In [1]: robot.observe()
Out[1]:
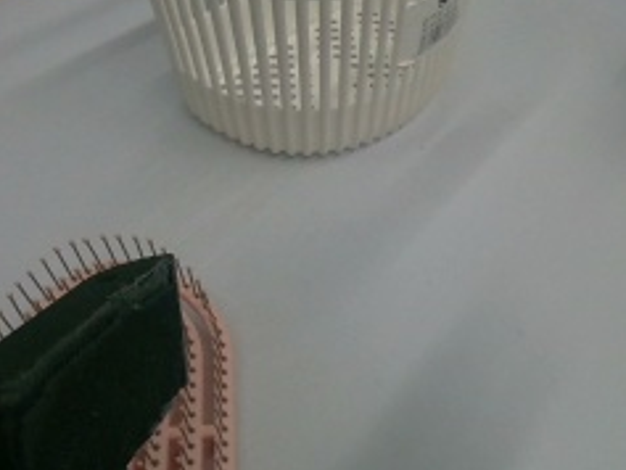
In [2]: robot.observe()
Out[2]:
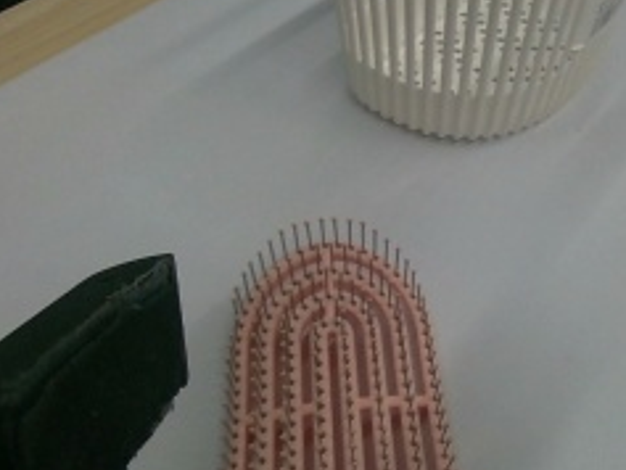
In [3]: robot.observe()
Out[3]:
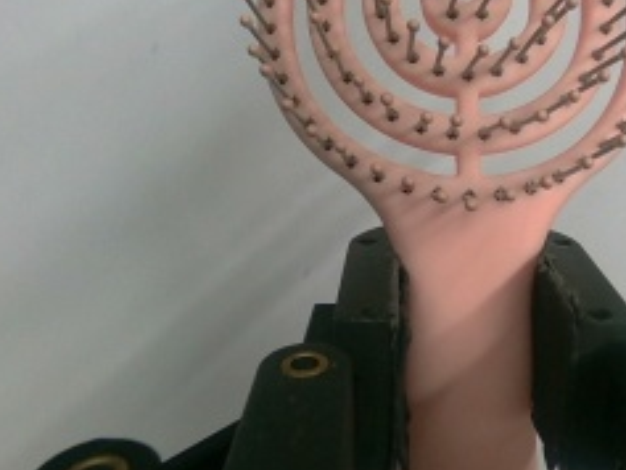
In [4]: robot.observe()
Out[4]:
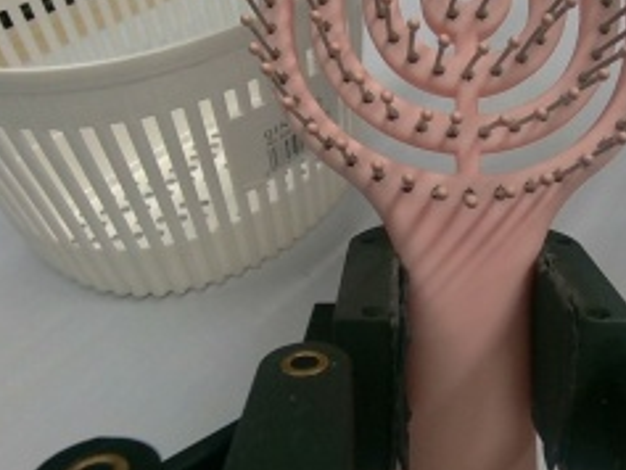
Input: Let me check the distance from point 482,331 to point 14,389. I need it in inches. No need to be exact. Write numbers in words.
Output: seven inches
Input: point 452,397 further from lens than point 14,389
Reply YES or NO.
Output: NO
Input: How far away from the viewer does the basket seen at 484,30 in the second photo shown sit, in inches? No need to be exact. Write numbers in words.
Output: eight inches
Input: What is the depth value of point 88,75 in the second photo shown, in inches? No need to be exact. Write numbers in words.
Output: thirteen inches
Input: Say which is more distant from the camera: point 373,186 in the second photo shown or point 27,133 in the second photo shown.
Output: point 27,133 in the second photo shown
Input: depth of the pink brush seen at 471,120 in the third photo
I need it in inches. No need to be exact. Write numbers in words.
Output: three inches
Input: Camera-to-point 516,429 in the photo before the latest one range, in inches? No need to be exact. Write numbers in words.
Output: three inches
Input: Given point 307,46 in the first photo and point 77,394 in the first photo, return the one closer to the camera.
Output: point 77,394 in the first photo
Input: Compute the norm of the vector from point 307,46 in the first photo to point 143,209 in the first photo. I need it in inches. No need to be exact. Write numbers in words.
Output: four inches
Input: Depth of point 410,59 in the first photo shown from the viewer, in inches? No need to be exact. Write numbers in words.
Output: nine inches
